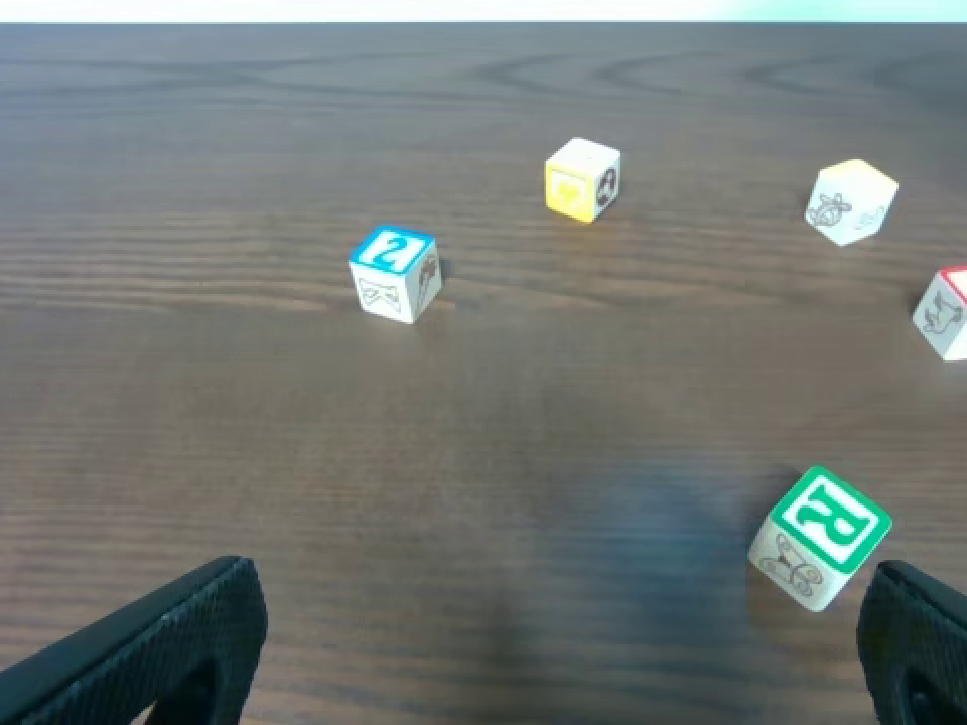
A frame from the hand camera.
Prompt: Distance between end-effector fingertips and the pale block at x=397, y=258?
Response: around 22.0 cm

